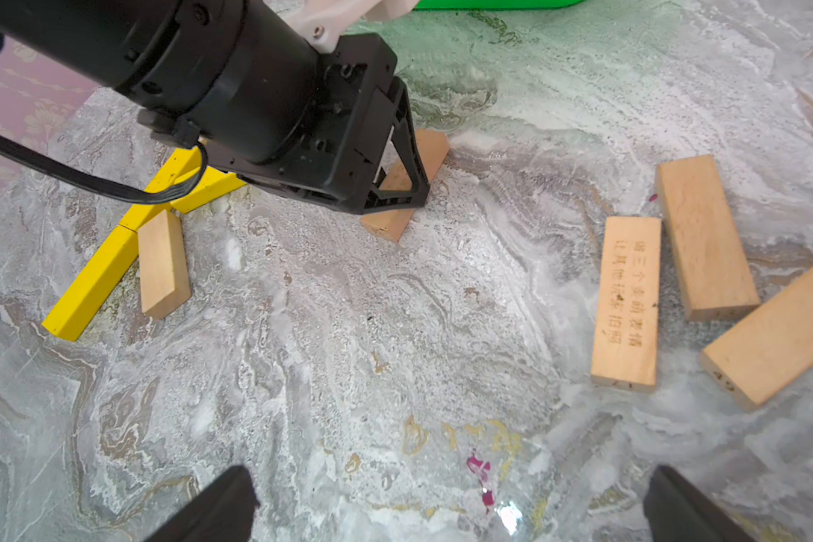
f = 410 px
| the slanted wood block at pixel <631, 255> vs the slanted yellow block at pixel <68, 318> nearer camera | The slanted wood block |
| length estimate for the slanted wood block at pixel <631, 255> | 0.077 m |
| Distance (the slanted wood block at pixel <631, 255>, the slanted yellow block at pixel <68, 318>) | 0.403 m |
